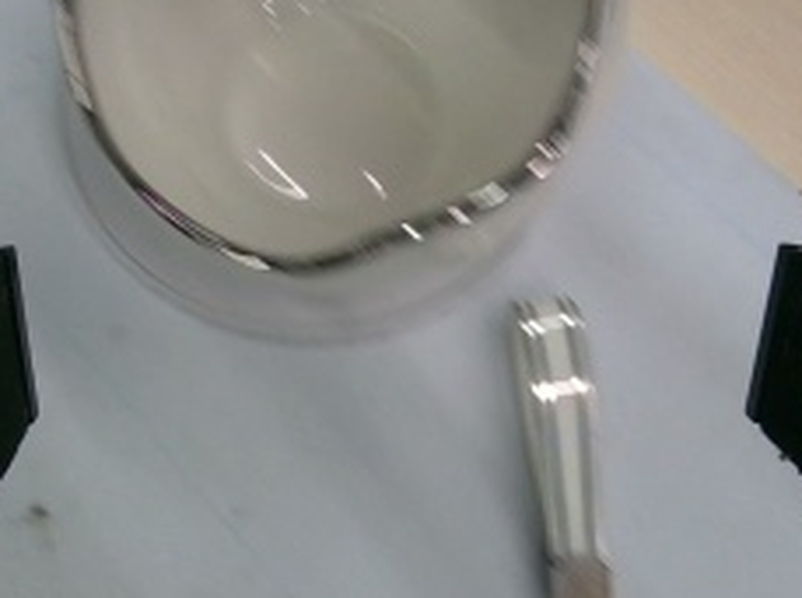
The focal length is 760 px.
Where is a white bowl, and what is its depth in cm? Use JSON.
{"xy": [327, 50], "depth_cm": 24.4}
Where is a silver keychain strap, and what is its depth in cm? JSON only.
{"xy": [555, 417], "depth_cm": 22.9}
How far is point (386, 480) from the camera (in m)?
0.23
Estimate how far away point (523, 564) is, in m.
0.22
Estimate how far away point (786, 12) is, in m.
0.29
